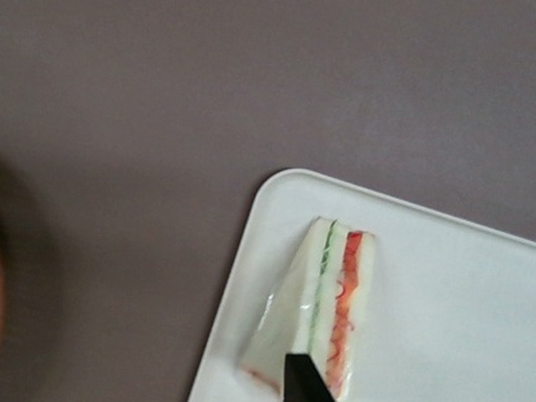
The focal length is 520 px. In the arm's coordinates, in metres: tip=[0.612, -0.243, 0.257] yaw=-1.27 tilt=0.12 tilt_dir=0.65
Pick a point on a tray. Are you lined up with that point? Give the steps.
Tray: at (493, 330)
Going straight down, the gripper lands at: (197, 238)
Gap right in the image ≈ 0.235 m
Gap up in the image ≈ -0.076 m
Image right, in the arm's axes = (cos(yaw), sin(yaw)) = (cos(-1.27), sin(-1.27)) = (0.296, -0.955)
Image up, in the arm's axes = (-sin(yaw), cos(yaw)) = (0.955, 0.296)
Move = gap right × image right + gap up × image up = 0.235 × (0.296, -0.955) + (-0.076) × (0.955, 0.296) = (-0.003, -0.247) m
Target = tip + move = (0.612, -0.243) + (-0.003, -0.247) = (0.609, -0.490) m
Distance to move = √((-0.003)² + (-0.247)²) = 0.247 m
Lined up (within 0.02 m)? 0.247 ≥ 0.02, so no
